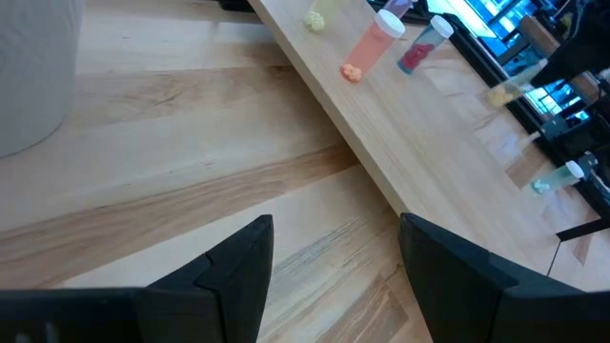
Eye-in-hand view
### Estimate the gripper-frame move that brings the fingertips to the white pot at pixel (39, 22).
Left: 123 mm / up: 72 mm / forward: 46 mm

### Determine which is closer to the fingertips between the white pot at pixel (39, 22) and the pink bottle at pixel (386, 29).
The white pot

